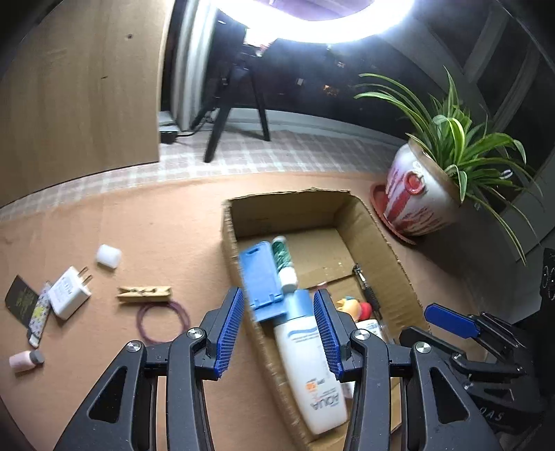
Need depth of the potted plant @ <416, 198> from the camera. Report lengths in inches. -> 10.4
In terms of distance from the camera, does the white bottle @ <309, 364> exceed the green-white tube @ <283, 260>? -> Nope
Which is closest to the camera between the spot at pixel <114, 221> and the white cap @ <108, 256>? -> white cap @ <108, 256>
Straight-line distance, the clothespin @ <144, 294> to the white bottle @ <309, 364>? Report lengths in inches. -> 6.4
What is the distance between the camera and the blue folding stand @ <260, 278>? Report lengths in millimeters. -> 202
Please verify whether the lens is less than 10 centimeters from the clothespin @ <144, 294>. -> Nope
